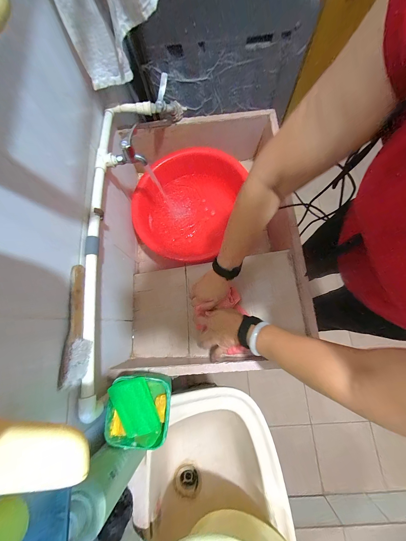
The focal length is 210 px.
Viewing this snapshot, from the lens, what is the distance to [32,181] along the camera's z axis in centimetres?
31.0

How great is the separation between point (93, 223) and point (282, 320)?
51.6 cm

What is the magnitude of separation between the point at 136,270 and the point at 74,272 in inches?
14.16

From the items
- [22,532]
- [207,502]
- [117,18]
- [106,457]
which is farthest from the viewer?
[207,502]

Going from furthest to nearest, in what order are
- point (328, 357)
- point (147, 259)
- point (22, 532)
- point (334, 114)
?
point (147, 259), point (328, 357), point (334, 114), point (22, 532)

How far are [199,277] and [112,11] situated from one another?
0.573 metres

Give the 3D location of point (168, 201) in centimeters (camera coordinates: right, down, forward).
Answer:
(-12.5, -24.5, 73.2)

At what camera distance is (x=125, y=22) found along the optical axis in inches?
17.43

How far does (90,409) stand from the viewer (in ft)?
1.123

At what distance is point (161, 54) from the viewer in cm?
61.7

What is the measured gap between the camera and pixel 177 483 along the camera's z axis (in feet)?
1.792

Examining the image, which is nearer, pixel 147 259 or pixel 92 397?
pixel 92 397

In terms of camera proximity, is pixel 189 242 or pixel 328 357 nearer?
pixel 328 357

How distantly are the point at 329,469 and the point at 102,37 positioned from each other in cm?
187.3

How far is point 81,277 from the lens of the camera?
0.385m

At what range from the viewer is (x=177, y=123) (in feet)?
2.105

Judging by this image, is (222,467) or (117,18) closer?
(117,18)

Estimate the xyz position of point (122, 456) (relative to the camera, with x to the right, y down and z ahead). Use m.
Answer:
(-0.138, 0.317, 0.349)

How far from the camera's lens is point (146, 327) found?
633mm

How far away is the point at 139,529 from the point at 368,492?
1.225 meters

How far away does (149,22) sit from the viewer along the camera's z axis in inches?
18.61

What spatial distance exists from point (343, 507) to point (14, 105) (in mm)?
1907

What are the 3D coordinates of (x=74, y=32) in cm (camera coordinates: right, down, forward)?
(-24.6, -45.5, 39.3)
